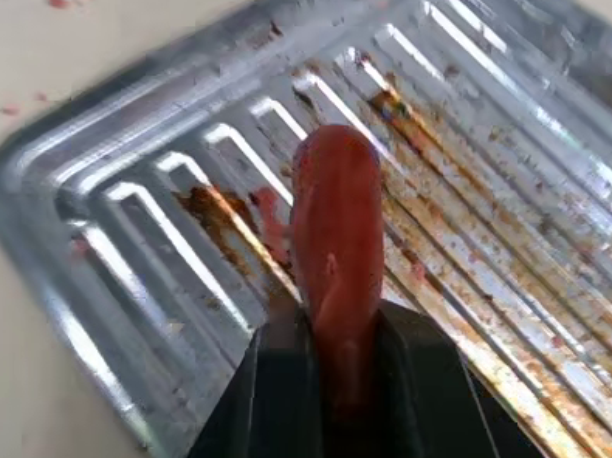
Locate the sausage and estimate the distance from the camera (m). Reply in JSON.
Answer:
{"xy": [338, 235], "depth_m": 0.084}

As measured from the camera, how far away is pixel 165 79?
0.15 metres

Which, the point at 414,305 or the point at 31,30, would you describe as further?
the point at 31,30

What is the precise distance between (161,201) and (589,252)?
9.3 centimetres

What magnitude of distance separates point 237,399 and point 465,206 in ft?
0.27

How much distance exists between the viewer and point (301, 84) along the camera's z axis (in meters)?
0.15

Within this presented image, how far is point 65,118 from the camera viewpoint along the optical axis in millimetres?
142

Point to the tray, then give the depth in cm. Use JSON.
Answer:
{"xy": [103, 214], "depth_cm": 13.4}

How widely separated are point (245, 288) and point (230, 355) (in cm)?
1.5

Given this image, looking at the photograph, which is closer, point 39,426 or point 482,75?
point 39,426

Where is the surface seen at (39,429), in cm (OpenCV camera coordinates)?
(-5.2, 3.9, 11.7)

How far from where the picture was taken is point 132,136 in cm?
14.1

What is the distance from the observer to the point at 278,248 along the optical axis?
13.2 cm

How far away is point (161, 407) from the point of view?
0.12 meters

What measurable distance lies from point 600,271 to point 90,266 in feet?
0.35

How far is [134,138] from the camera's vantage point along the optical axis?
141 millimetres

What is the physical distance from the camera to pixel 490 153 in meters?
0.14

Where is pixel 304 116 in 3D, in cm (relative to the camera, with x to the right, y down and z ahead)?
(0.0, -2.6, 14.6)
